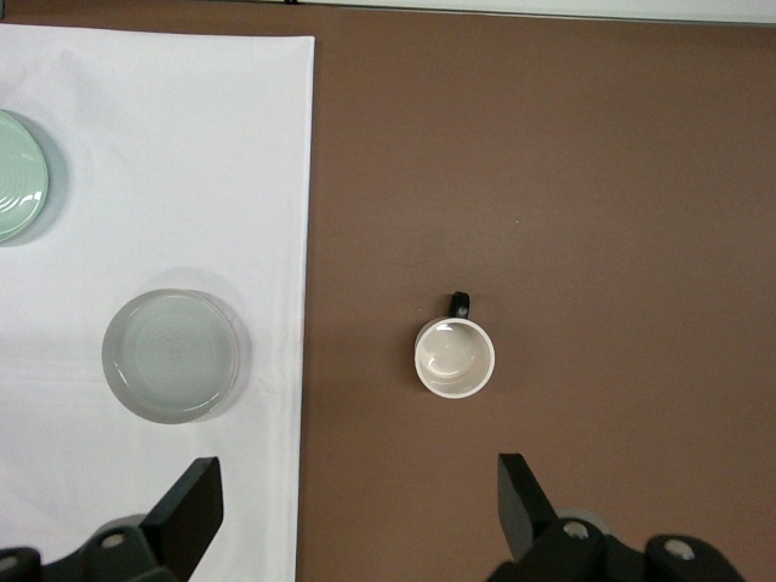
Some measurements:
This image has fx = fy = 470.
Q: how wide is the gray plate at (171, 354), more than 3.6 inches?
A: Yes
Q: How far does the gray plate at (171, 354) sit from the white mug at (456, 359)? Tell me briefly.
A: Approximately 15.2 inches.
